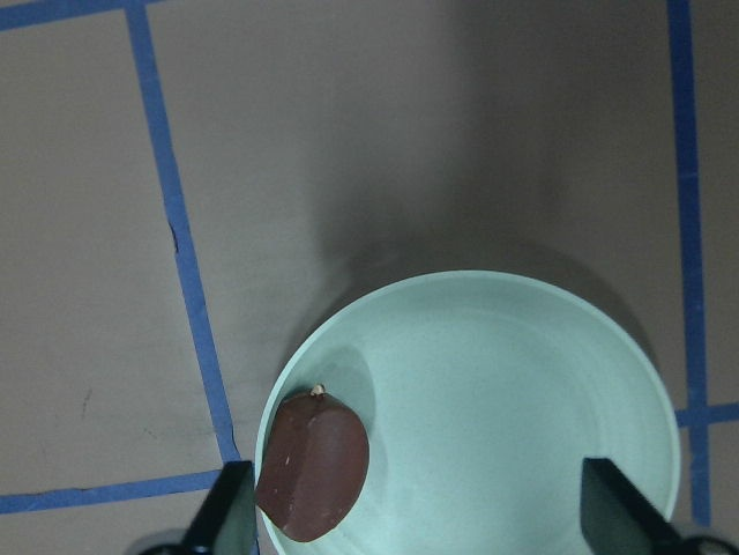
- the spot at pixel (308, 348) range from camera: 24 centimetres
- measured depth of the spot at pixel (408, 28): 24 centimetres
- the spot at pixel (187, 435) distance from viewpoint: 28 centimetres
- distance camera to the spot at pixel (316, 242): 26 centimetres
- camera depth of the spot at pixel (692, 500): 28 centimetres
